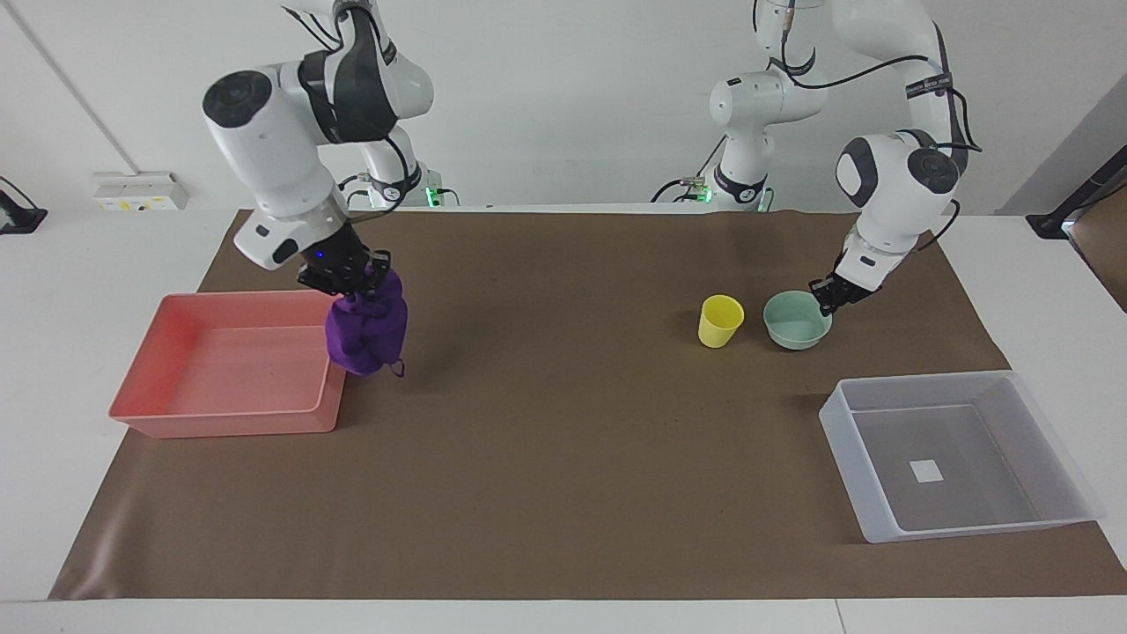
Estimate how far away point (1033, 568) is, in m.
0.82
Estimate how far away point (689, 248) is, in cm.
118.5
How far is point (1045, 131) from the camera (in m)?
1.86
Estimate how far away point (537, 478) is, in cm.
88.3
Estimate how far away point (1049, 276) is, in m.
1.18
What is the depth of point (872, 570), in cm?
80.9
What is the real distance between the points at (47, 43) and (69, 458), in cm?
129.4
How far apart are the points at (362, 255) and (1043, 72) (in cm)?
212.4
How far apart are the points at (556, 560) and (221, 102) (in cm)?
71.4
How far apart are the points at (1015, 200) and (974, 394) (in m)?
1.73
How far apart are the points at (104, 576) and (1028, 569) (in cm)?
136.7
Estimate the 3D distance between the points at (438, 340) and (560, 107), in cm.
101.0
